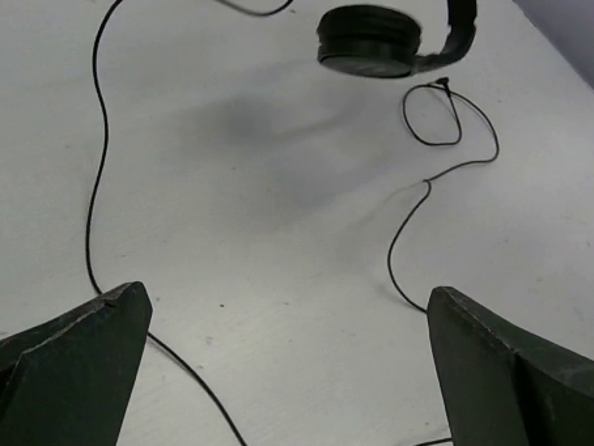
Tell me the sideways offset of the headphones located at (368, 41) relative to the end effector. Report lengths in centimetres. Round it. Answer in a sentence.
Lining my fingers up with the headphones located at (368, 41) takes a sideways move of 4 centimetres right.
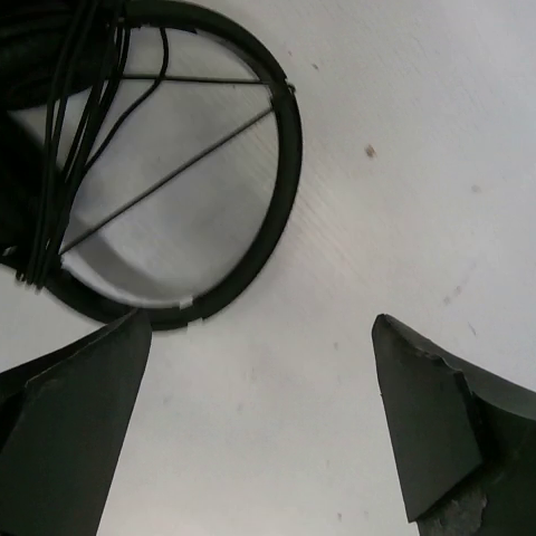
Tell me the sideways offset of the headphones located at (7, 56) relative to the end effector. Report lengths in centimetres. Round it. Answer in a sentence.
Lining my fingers up with the headphones located at (7, 56) takes a sideways move of 10 centimetres left.
